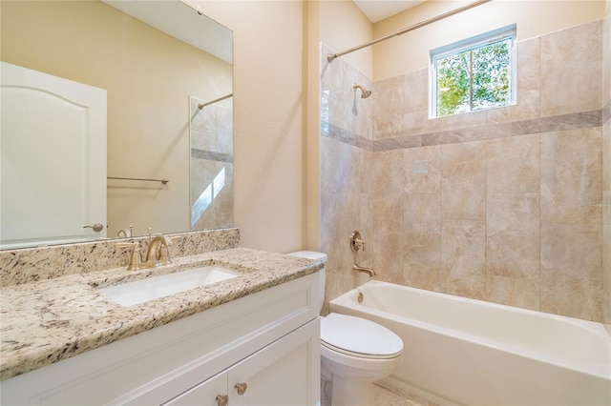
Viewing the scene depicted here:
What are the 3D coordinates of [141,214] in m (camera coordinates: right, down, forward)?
(-0.65, 0.05, 1.09)

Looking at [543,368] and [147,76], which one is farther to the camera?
[543,368]

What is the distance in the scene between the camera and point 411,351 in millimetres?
1730

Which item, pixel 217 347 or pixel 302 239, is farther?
pixel 302 239

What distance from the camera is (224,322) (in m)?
0.72

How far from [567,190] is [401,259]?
4.00ft

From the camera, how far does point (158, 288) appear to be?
95 cm

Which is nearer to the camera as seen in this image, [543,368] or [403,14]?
[543,368]

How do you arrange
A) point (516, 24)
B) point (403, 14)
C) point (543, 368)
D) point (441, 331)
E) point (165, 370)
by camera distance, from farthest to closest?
point (403, 14), point (516, 24), point (441, 331), point (543, 368), point (165, 370)

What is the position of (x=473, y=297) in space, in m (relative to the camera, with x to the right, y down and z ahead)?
(1.28, 0.73, 2.10)

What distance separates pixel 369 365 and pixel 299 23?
2.12m

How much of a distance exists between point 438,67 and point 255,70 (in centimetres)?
169

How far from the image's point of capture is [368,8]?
7.66ft

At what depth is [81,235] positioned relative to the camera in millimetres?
928

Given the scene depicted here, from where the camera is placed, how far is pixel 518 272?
1.93 m

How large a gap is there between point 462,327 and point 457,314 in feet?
0.31

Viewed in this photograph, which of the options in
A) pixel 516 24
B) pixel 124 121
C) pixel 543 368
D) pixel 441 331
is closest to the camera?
pixel 124 121

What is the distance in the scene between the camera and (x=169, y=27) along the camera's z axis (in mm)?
1188

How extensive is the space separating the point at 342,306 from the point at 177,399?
1460 millimetres

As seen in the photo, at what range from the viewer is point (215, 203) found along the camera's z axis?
1347 mm

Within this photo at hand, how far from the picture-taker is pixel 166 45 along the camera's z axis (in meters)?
1.19

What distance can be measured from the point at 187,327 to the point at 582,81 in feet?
8.34

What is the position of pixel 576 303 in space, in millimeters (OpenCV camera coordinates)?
(1730, 644, 1750)
